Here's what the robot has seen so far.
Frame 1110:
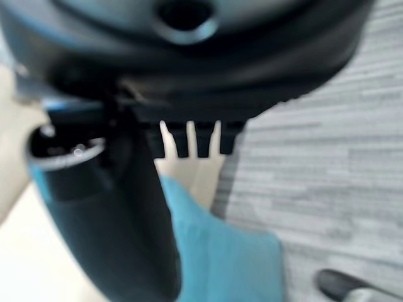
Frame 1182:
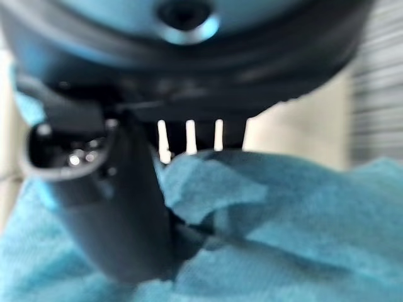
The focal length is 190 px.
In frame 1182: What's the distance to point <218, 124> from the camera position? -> About 11 centimeters
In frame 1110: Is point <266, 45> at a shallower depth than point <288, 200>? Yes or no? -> Yes
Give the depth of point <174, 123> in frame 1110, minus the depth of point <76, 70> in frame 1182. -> 5 centimeters
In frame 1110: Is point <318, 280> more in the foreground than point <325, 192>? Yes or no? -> Yes
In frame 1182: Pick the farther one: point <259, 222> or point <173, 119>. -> Point <259, 222>
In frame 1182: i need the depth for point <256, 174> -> About 10 centimeters
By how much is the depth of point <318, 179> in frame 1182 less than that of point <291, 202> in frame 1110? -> 60 centimeters
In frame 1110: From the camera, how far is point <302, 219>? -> About 65 centimeters
